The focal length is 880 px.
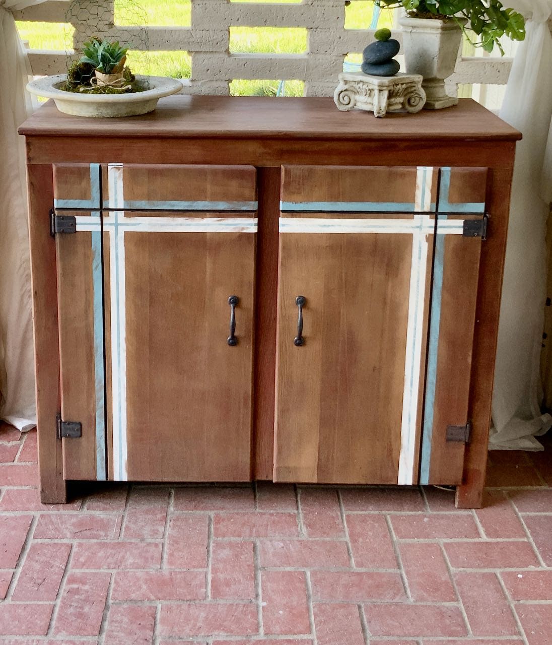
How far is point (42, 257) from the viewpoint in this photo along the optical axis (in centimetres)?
270

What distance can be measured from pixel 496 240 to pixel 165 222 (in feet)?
3.34

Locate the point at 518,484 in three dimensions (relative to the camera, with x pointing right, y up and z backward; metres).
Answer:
(0.88, -0.59, -3.20)

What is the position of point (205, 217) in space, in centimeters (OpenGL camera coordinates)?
(-21, 31, -264)

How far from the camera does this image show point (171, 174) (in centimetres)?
260

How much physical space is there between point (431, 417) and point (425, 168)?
81 cm

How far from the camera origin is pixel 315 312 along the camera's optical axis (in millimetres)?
2754

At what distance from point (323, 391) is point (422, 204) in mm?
673

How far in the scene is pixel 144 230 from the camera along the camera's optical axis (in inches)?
104

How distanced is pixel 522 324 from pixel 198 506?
1427mm

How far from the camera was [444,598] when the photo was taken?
2594 millimetres

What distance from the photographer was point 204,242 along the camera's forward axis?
105 inches

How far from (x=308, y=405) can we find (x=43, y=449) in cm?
89

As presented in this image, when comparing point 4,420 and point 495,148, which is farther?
point 4,420

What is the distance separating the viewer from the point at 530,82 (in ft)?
10.2

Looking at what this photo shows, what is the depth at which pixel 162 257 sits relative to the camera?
2.68m

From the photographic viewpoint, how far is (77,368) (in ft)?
9.19

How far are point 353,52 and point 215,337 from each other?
1219 millimetres

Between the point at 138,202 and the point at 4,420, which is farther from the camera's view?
the point at 4,420

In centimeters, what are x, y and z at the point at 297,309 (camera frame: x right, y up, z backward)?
(7, 4, -275)
